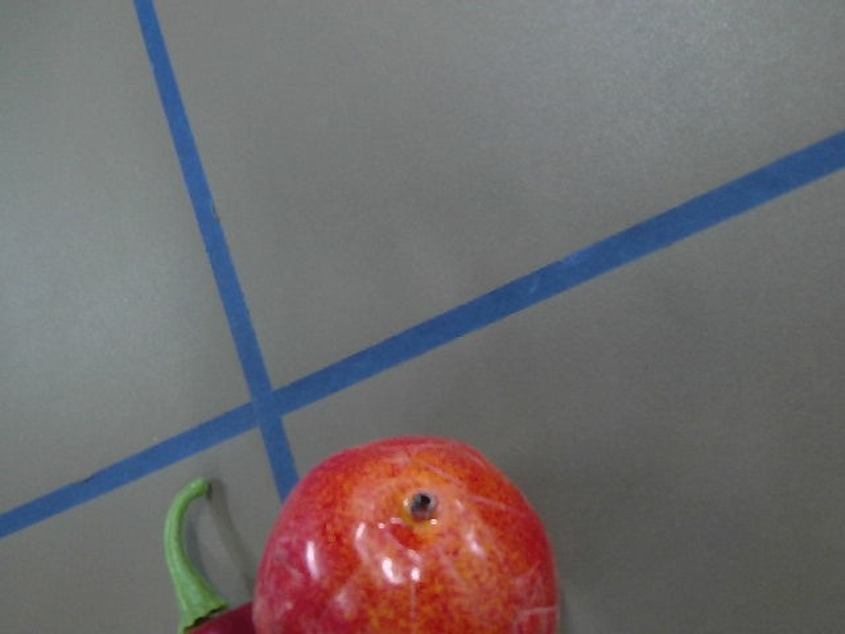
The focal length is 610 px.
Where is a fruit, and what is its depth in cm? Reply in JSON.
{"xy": [409, 535], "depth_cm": 13.6}
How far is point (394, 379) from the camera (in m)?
0.212
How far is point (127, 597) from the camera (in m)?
0.243
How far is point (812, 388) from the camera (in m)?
0.167
